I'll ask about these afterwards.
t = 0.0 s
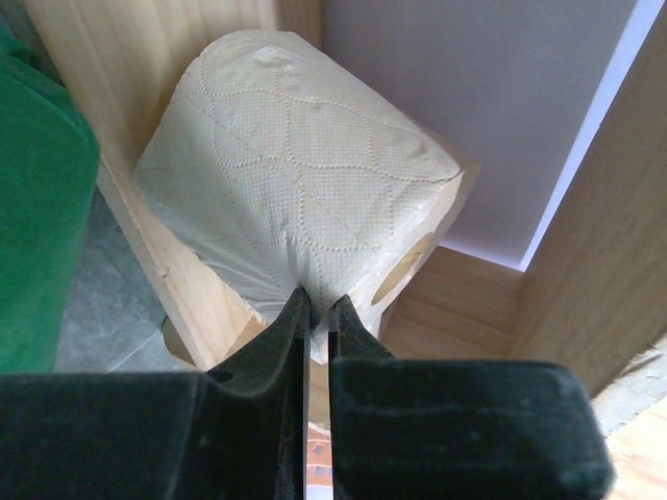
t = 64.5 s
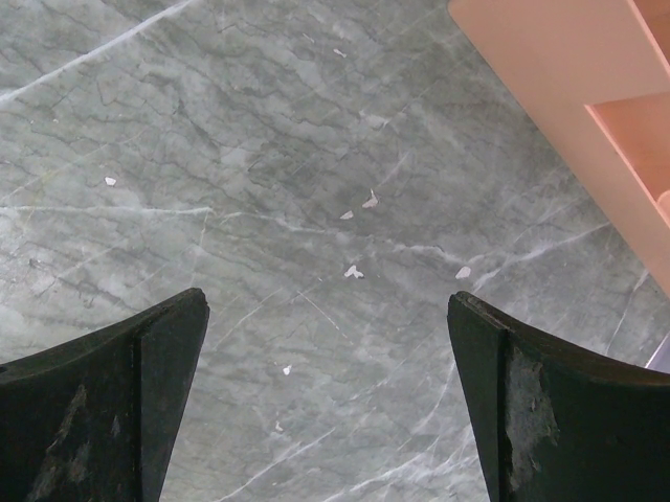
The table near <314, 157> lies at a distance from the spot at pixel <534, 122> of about 142 mm.
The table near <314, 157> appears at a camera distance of 217 mm.
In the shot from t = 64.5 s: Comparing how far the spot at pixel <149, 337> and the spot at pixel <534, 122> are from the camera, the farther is the spot at pixel <534, 122>.
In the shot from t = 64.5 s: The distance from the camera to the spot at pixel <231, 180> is 206 mm.
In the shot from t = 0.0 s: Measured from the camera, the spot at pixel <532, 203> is 339 mm away.
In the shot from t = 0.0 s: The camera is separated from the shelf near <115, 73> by 157 mm.
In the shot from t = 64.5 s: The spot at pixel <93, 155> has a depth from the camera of 186 mm.
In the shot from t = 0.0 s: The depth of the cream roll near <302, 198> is 138 mm.
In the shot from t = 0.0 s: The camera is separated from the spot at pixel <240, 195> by 144 mm.
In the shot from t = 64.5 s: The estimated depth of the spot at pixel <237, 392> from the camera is 228 mm.
